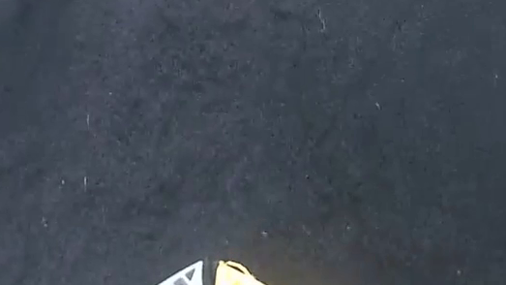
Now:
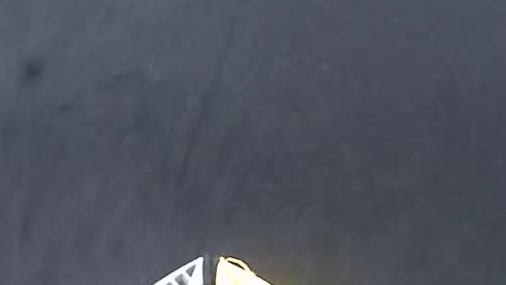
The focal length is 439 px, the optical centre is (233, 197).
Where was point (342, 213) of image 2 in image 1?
[464, 234]
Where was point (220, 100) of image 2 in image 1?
[380, 69]
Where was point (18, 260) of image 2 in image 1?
[147, 159]
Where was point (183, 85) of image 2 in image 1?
[348, 39]
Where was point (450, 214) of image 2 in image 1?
out of view
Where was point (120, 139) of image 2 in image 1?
[272, 72]
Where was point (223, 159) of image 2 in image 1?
[366, 133]
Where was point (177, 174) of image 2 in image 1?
[318, 131]
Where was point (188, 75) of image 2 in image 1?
[356, 29]
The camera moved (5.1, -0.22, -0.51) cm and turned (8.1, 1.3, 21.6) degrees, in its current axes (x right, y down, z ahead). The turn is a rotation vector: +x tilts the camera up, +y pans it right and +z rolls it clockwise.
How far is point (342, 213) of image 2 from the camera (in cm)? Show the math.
In image 1: (464, 234)
Lens distortion: small
Without the rotation = (464, 234) rotated by (-8.1, -1.3, -21.6) degrees = (462, 209)
Shift in x = 462 - 342 = 120 px
Pixels from centre = 462 - 233 = 229 px
Depth = (focal length * move right - pixels from centre * move ahead) / shift = (439 * 5.1 - 229 * (-0.51)) / 120 = (2238.9 - (-116.79)) / 120 = 2355.69 / 120 = 19.6 cm
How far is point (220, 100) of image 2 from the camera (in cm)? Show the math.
In image 1: (380, 69)
Lens distortion: small
Without the rotation = (380, 69) rotated by (-8.1, -1.3, -21.6) degrees = (320, 92)
Shift in x = 320 - 220 = 100 px
Pixels from centre = 320 - 233 = 87 px
Depth = (focal length * move right - pixels from centre * move ahead) / shift = (439 * 5.1 - 87 * (-0.51)) / 100 = (2238.9 - (-44.37)) / 100 = 2283.27 / 100 = 22.8 cm
